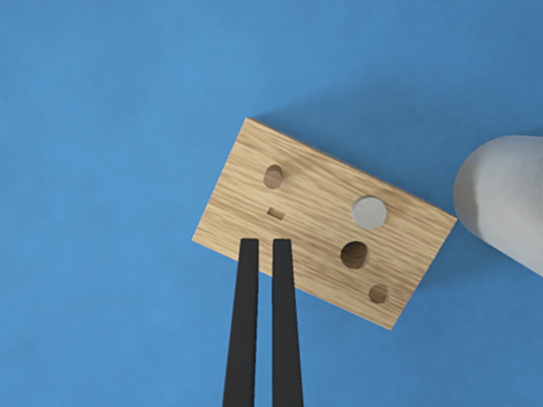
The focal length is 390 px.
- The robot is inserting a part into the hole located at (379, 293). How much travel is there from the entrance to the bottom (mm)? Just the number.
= 7
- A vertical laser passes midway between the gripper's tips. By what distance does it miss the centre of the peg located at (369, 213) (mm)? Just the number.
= 56
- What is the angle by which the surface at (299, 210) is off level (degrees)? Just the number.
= 0
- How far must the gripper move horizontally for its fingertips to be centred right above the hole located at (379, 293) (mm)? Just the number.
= 84
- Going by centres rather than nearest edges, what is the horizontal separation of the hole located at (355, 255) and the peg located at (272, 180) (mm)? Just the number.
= 69
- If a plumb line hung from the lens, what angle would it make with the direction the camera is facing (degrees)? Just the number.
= 13
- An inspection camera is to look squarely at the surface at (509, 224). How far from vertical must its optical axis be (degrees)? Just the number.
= 90
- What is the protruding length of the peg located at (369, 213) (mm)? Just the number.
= 7
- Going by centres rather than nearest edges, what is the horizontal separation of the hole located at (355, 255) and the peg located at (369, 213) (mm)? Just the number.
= 28
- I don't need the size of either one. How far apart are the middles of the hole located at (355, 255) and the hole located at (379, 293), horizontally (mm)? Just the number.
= 29
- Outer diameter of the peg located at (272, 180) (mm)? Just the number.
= 10
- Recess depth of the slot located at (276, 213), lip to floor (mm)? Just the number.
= 5
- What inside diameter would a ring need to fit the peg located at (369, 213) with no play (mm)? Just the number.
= 19
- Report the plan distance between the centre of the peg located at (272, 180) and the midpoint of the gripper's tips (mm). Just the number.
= 23
